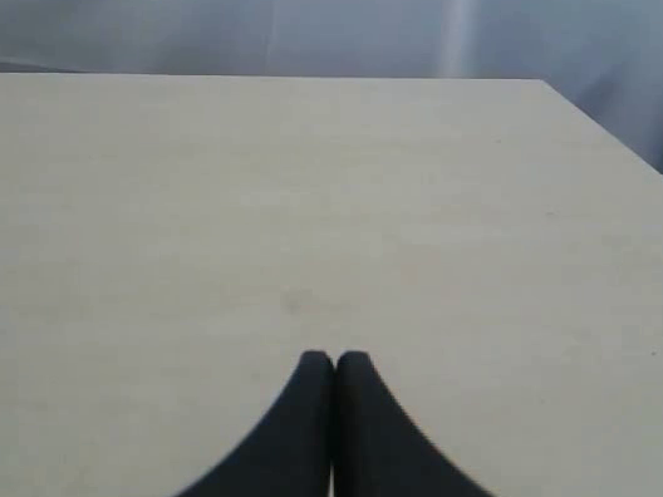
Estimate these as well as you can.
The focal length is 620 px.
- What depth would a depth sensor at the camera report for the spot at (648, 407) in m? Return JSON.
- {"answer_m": 0.347}
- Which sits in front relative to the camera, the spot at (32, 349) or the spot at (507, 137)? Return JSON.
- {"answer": "spot at (32, 349)"}
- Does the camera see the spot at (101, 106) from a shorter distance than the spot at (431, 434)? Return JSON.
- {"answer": false}
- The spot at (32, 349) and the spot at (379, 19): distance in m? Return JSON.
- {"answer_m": 0.629}
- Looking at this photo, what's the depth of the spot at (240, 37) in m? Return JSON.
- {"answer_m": 0.770}
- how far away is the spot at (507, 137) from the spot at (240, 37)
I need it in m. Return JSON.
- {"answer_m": 0.368}
